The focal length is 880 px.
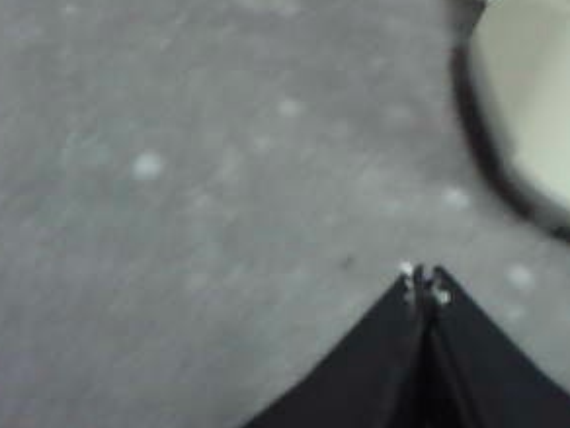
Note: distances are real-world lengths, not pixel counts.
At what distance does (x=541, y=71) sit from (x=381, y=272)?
10.4 centimetres

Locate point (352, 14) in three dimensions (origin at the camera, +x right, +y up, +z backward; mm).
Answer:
(34, 103, -453)

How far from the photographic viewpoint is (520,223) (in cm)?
36.2

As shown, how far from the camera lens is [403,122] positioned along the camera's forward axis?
0.393 metres

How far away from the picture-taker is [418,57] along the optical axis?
440mm

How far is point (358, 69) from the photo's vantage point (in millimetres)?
415

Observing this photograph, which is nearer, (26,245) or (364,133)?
(26,245)

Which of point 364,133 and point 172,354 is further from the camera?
point 364,133

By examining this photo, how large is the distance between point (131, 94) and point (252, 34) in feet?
0.266

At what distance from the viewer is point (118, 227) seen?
0.302m

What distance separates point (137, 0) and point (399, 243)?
0.167 m

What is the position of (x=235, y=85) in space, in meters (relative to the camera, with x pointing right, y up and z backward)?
(-0.021, 0.054, -0.377)

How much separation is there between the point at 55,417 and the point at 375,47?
9.90 inches

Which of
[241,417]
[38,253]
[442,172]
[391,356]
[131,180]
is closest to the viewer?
[391,356]

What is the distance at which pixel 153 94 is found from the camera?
357mm

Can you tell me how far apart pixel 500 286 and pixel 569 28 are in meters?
0.102

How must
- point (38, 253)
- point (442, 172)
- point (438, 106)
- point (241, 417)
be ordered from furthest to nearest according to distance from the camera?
point (438, 106)
point (442, 172)
point (38, 253)
point (241, 417)

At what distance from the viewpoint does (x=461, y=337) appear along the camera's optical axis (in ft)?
0.349

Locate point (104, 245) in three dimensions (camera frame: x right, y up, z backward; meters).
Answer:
(-0.056, -0.009, -0.295)

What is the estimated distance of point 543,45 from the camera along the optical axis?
33.8 cm

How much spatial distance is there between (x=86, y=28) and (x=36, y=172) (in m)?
0.092

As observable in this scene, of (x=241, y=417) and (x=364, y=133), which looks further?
(x=364, y=133)

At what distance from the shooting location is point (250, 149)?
0.349m
